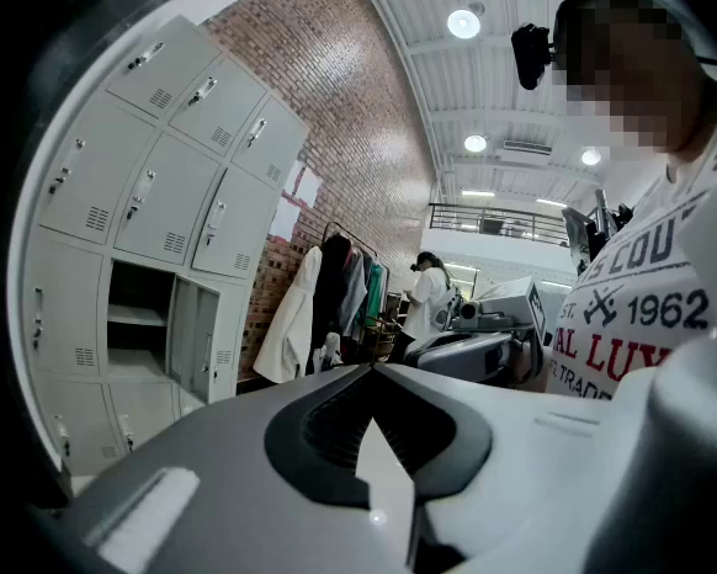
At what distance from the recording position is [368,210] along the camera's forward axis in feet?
7.696

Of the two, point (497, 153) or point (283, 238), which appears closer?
point (283, 238)

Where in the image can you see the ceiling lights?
(465, 22)

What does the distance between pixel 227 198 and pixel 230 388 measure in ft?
2.920

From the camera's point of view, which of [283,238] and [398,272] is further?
[398,272]

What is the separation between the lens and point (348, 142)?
1.693m

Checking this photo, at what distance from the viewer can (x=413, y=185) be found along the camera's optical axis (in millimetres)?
3602

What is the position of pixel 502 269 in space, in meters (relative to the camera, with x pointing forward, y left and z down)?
(4.014, -3.675, -0.434)

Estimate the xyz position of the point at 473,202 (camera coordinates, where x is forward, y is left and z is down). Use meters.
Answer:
(4.647, -3.413, -2.500)

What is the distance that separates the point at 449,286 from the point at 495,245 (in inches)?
152.20

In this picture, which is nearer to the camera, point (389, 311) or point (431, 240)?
point (389, 311)

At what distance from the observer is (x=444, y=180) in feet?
16.562

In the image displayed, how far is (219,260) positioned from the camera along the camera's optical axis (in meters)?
0.663

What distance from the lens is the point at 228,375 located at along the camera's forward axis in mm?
763

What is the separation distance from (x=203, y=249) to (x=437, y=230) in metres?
5.236

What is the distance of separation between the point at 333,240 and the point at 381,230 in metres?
1.510

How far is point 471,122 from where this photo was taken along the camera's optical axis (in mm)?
3185

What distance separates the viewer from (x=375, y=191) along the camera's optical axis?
2383mm
